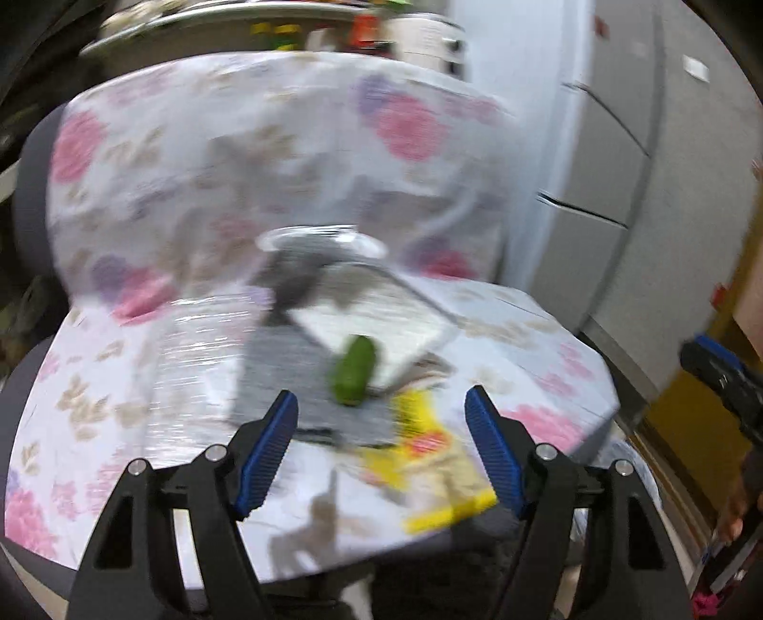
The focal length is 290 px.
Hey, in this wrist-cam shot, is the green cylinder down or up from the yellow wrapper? up
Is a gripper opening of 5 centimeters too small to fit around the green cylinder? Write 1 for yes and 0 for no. 0
